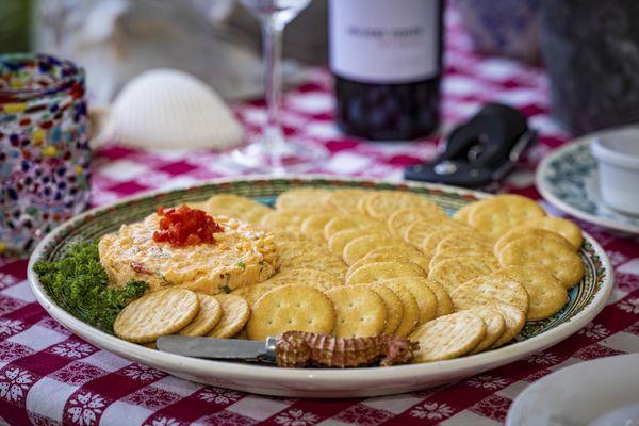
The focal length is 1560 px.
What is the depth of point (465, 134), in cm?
125.4
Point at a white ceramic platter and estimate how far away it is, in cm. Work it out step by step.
Location: (317, 381)
Edge pixels: (32, 279), (586, 322)
Apparent size = √((586 - 32)² + (322 - 279)²) = 556 px
Actual size ≈ 30.8 cm
Depth = focal length · actual size / apparent size = 1560 · 30.8 / 556 = 86.4 cm
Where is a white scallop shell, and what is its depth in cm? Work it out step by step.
Location: (170, 114)
Edge pixels: (111, 108), (239, 123)
Apparent size = √((239 - 111)² + (123 - 108)²) = 129 px
Actual size ≈ 11.4 cm
Depth = focal length · actual size / apparent size = 1560 · 11.4 / 129 = 137.9 cm
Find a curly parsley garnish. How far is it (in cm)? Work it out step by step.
Location: (86, 285)
Edge pixels: (41, 261), (124, 307)
Apparent size = √((124 - 41)² + (307 - 261)²) = 95 px
Actual size ≈ 5.7 cm
Depth = focal length · actual size / apparent size = 1560 · 5.7 / 95 = 93.6 cm
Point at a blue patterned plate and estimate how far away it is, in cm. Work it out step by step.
Location: (578, 186)
Edge pixels: (550, 154), (632, 232)
Apparent size = √((632 - 550)² + (232 - 154)²) = 113 px
Actual size ≈ 8.5 cm
Depth = focal length · actual size / apparent size = 1560 · 8.5 / 113 = 117.3 cm
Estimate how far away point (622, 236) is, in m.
1.117
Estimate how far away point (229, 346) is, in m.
0.861
